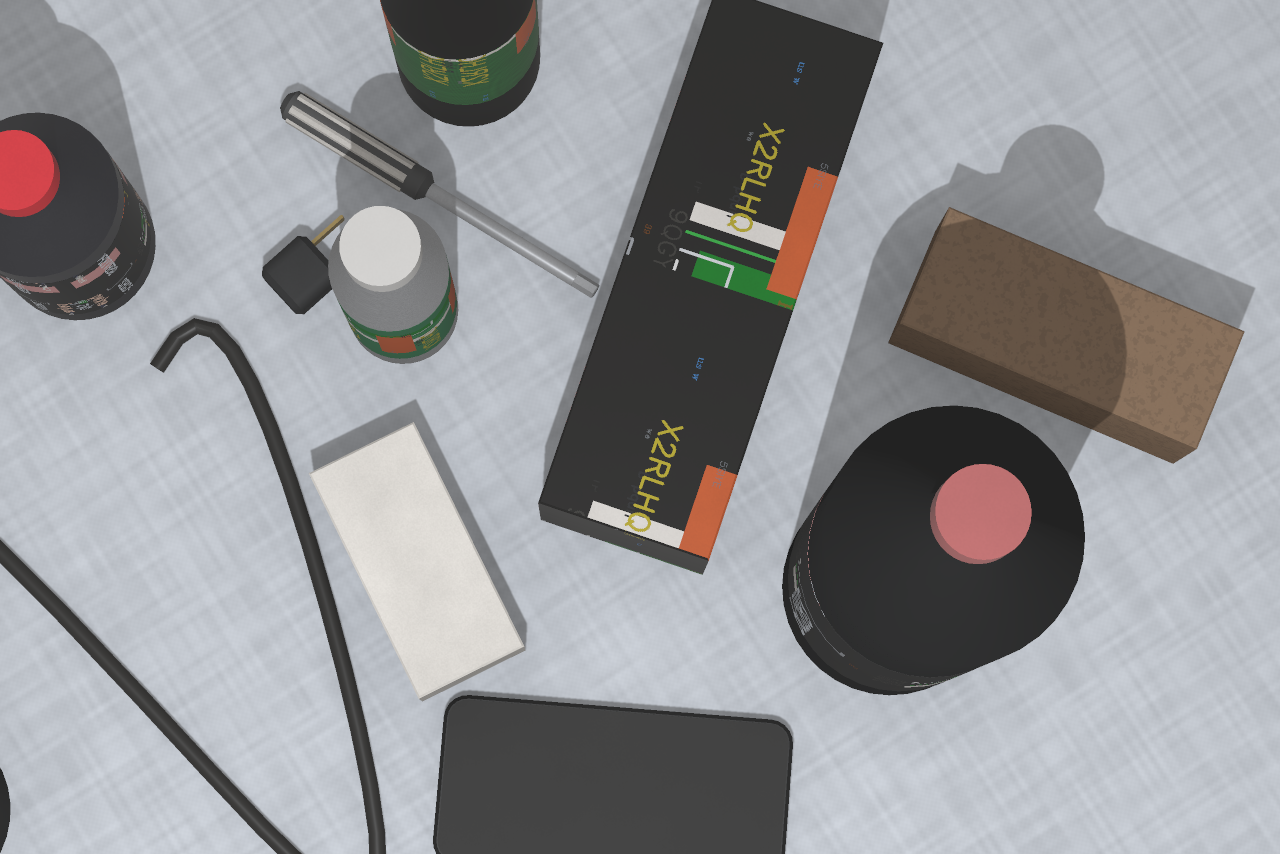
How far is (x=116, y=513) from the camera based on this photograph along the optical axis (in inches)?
50.45

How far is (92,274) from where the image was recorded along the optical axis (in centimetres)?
121.7

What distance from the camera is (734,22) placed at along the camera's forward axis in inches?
48.81

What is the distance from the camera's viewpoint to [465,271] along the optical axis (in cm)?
129.6

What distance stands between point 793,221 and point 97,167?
0.270 meters

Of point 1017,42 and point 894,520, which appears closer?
point 894,520

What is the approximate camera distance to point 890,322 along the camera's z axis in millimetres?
1296

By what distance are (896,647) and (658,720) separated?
0.239m

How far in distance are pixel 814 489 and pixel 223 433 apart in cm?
24.4

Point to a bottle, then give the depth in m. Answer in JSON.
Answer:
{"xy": [69, 220], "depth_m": 1.176}

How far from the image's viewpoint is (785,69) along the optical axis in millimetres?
1238

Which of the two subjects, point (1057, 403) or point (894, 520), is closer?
point (894, 520)

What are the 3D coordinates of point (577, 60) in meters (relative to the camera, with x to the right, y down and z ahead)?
(-0.026, -0.153, 1.308)

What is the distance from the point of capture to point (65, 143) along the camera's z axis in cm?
118.0

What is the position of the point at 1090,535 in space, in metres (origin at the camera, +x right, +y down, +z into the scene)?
(0.185, 0.045, 1.286)

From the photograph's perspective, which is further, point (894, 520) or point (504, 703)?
point (504, 703)

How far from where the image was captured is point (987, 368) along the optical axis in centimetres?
125.8

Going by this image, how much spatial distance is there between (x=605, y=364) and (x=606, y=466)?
40 millimetres
